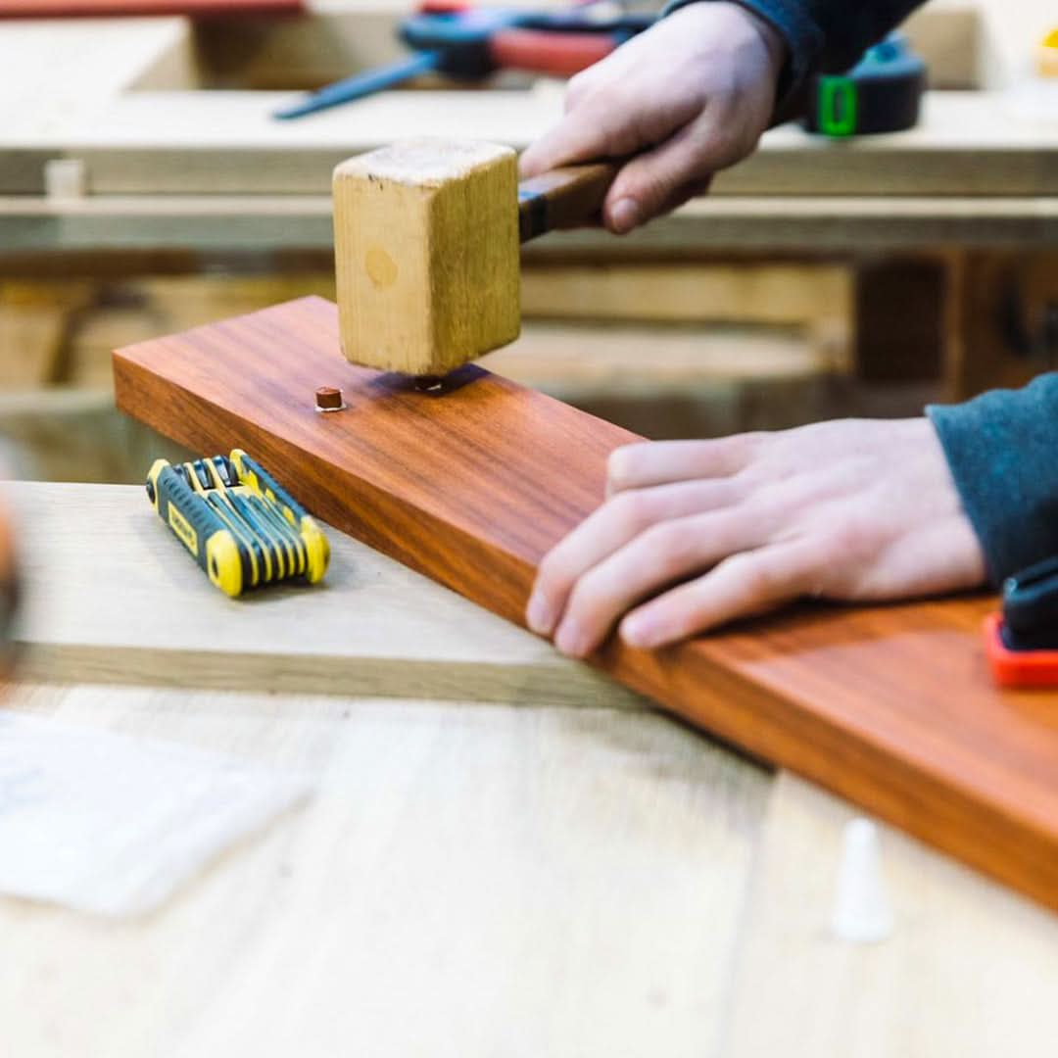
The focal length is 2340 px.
Along the camera's viewing axis, the white plastic cone is 962 mm out.
The range from the camera to the yellow and black folding multi-tool is 1169 mm.
Point (957,733) and the mallet handle differ in depth, and the closer of them is point (957,733).
